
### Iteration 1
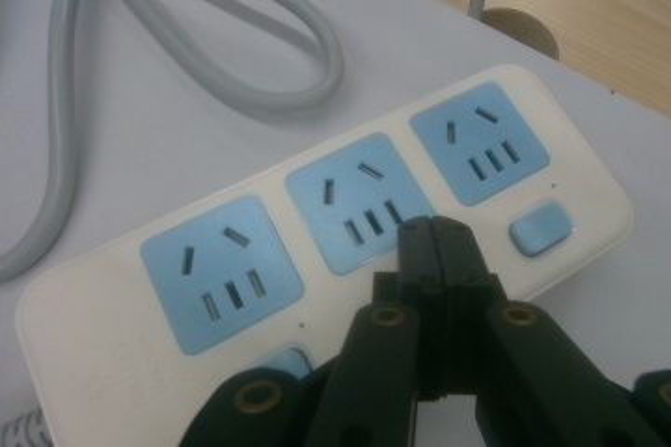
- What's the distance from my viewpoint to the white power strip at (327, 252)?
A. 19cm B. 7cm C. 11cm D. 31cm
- C. 11cm

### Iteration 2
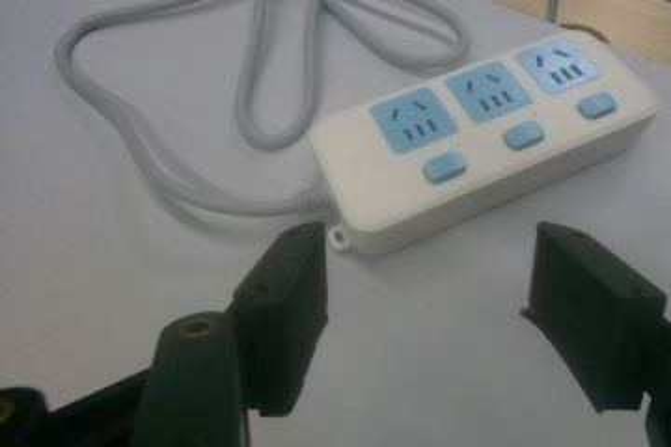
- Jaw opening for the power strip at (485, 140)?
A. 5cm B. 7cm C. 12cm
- B. 7cm
